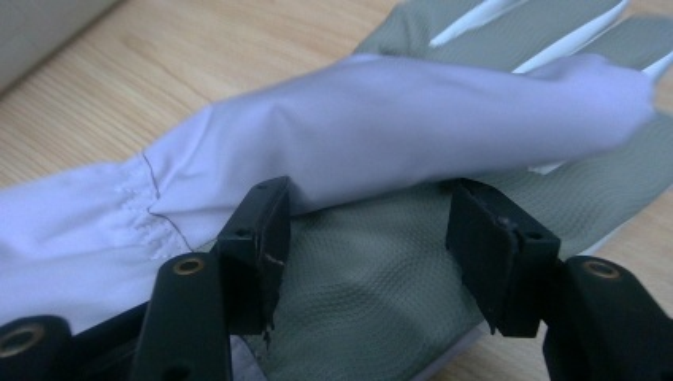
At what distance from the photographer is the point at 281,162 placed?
0.099 metres

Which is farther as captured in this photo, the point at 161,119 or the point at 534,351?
the point at 161,119

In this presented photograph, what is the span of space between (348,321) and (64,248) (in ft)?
0.297

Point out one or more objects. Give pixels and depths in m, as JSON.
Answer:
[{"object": "textured grey palm", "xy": [373, 278], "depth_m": 0.097}]

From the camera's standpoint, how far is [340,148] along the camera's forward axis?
9.4 centimetres

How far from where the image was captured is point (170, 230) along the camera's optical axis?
107 mm

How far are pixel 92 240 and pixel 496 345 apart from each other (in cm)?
12.9

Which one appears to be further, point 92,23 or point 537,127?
point 92,23

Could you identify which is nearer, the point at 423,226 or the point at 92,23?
the point at 423,226

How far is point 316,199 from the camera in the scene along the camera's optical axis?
0.102 m

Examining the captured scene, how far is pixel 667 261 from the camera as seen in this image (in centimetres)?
11.3

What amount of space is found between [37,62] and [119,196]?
0.311ft

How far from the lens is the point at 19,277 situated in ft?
0.327

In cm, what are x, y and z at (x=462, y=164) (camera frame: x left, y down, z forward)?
(-3.3, -0.7, 9.0)

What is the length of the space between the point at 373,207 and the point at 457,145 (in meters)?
0.036

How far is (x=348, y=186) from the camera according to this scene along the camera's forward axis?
98 mm

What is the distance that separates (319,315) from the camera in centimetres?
9.4

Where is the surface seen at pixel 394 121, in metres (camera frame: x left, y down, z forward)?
(-0.015, -0.018, 0.089)
